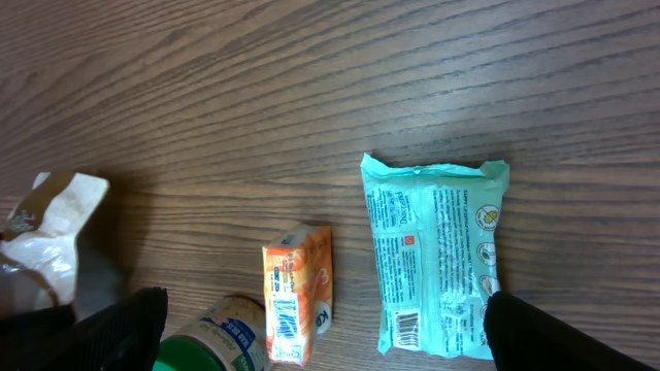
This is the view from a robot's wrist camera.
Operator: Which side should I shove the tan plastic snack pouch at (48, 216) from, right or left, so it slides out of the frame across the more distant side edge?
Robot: left
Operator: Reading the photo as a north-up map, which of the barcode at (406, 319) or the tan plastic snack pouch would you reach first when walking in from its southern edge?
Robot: the barcode
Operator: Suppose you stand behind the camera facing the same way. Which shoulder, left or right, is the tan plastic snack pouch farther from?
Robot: right
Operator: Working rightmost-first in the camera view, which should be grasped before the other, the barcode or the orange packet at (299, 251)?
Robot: the barcode
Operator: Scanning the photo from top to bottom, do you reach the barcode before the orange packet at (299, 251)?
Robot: no
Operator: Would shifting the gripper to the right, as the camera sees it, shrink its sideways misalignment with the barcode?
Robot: yes
